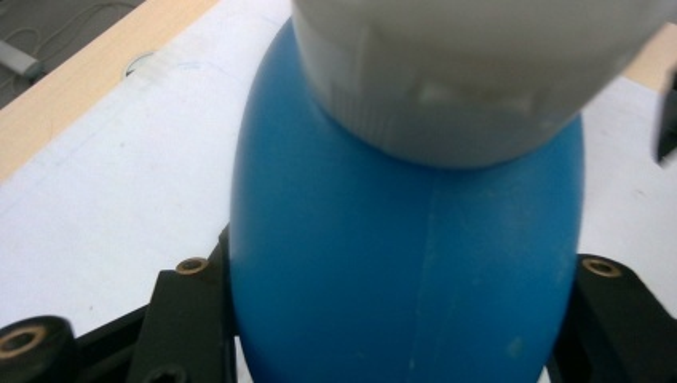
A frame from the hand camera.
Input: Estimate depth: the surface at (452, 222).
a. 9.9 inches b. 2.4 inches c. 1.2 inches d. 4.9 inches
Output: b
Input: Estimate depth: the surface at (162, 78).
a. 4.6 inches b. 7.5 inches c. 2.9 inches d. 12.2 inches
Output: d
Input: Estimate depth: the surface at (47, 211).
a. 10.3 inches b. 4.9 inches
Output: a
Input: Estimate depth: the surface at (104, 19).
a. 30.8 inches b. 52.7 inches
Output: b
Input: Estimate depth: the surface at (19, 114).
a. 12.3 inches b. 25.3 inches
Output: a
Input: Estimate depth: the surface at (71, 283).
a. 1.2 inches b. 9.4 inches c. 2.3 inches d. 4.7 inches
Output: b
